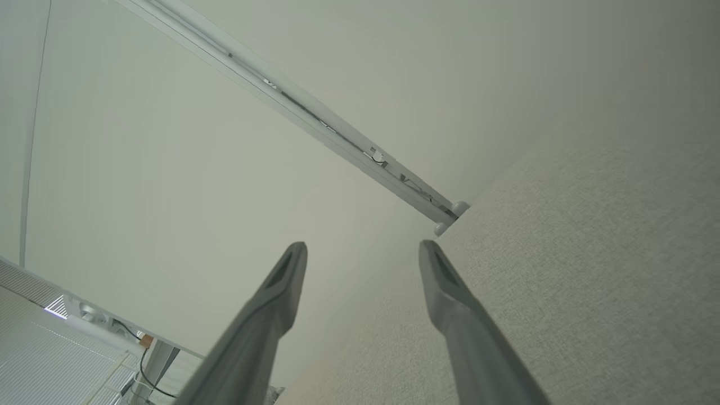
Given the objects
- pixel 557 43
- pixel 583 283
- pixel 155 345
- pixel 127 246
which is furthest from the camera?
pixel 155 345

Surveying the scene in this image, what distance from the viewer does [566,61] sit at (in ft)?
1.822

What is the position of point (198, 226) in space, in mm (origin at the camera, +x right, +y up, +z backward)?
(-476, -8, -805)

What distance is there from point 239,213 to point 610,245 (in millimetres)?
781

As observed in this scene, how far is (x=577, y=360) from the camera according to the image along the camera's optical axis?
178 mm

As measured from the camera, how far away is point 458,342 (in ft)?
0.249

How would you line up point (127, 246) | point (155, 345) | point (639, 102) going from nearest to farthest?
point (639, 102) → point (127, 246) → point (155, 345)

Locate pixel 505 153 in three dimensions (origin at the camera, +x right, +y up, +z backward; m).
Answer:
(0.341, 0.165, -0.644)

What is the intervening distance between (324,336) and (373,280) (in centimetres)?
29.5

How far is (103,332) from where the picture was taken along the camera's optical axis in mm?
1167

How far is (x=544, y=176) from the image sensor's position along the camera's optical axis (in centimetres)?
31.8

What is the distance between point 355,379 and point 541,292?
10.93 inches

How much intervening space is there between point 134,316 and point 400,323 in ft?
3.567

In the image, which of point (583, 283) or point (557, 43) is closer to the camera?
point (583, 283)

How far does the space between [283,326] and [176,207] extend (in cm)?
86.4

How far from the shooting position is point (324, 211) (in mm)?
751

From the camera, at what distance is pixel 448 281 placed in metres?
0.090

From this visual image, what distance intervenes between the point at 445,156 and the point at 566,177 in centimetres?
39.3

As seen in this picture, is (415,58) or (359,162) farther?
(359,162)

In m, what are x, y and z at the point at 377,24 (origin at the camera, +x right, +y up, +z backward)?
(0.035, 0.415, -0.567)

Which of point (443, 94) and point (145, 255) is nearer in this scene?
point (443, 94)

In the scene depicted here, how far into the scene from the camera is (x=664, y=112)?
0.231 meters

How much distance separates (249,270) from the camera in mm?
856
